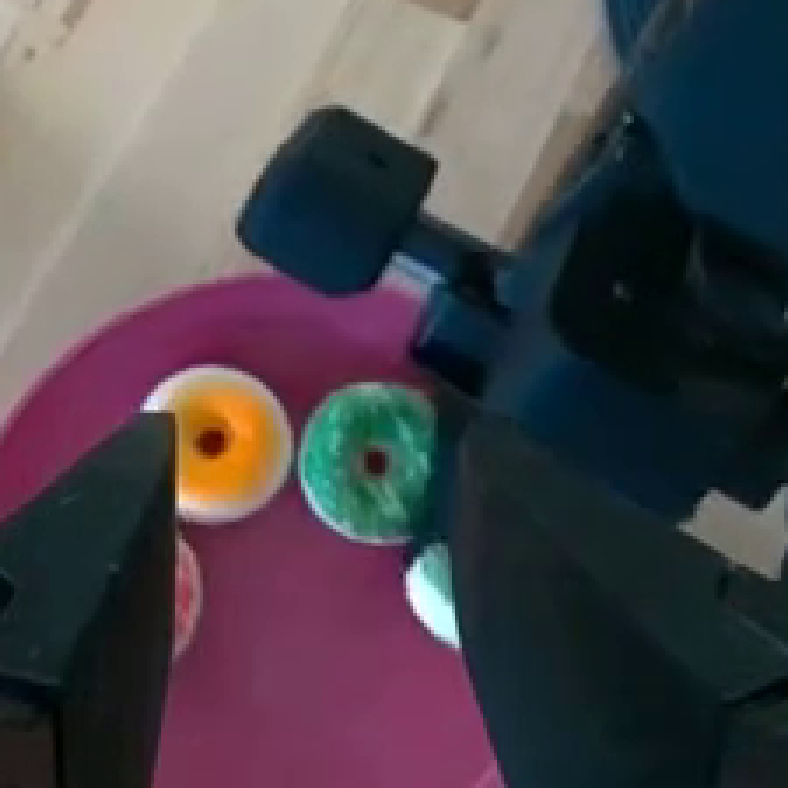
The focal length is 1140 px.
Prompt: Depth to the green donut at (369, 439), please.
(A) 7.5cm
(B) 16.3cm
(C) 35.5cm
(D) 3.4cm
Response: (C)

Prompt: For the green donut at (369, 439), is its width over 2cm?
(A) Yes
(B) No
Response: (A)

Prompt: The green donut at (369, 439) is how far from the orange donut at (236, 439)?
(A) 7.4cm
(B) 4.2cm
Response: (B)

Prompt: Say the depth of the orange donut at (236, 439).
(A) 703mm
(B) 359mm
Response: (B)

